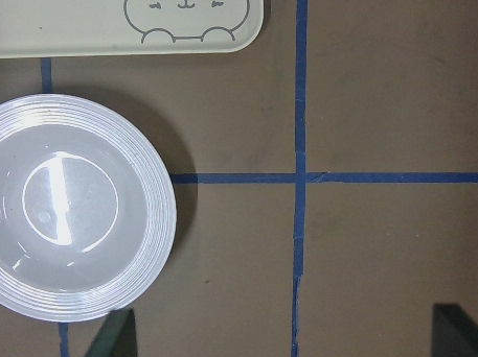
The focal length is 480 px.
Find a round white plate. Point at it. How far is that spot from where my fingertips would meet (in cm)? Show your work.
Where the fingertips would meet: pixel (281, 320), depth ≈ 16.0 cm
Round white plate: pixel (58, 198), depth ≈ 48.0 cm
Forward = object depth − fingertip depth = 48.0 − 16.0 = 32.0 cm
Right of the fingertips ≈ -20.0 cm
Down from the fingertips ≈ 0.0 cm
Total distance = √(forward² + right² + down²) = √(32.0² + (-20.0)² + 0.0²) = 37.7 cm
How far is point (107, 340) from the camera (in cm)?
12.5
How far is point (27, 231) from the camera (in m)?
0.483
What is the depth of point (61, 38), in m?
0.455
